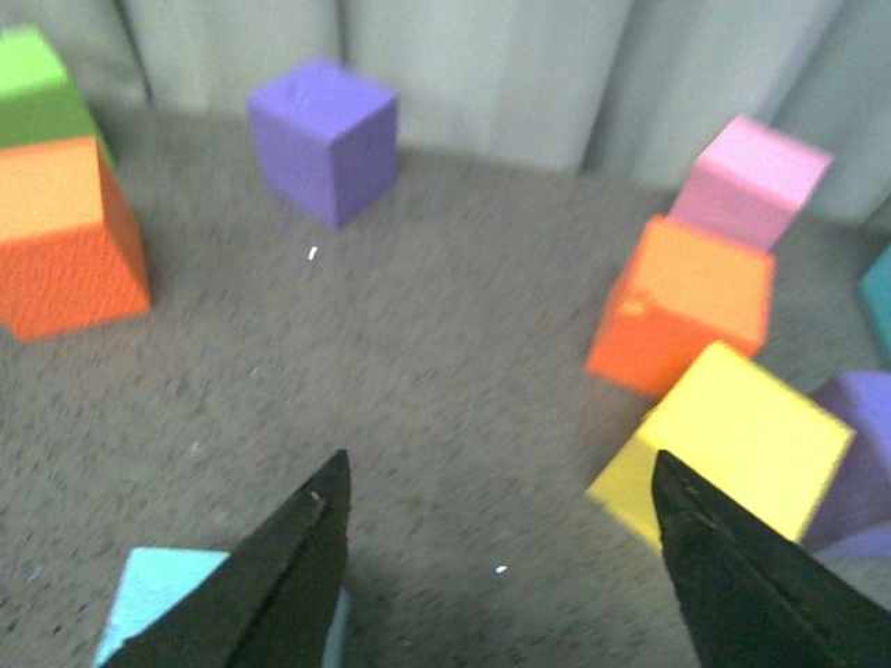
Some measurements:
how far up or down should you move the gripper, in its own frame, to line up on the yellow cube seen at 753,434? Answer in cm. In the tool frame, the vertical correction needed to align with the yellow cube seen at 753,434 is 6.4 cm down.
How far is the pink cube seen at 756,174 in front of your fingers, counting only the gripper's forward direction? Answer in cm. Something like 24.6 cm.
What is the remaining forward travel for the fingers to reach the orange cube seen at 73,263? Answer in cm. Approx. 16.4 cm.
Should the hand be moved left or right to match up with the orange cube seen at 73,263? Going by the photo, left.
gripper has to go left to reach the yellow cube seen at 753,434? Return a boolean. False
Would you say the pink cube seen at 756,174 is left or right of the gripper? My answer: right.
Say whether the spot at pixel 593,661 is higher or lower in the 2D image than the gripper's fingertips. The spot at pixel 593,661 is lower in the 2D image.
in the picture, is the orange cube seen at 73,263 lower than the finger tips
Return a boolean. False.
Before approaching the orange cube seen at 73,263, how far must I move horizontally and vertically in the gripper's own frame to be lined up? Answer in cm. Move the gripper 18.3 cm left and 2.8 cm down.
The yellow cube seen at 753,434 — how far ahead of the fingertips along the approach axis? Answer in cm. 8.6 cm from the fingertips.
